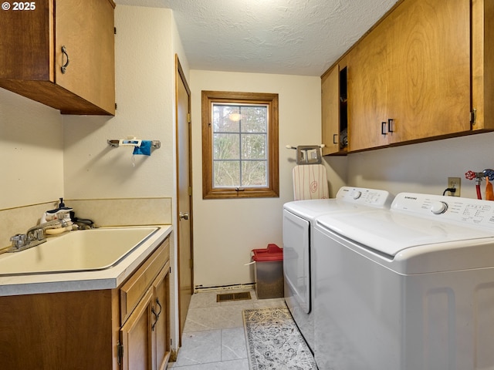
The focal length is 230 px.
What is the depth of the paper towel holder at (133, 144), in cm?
145.6
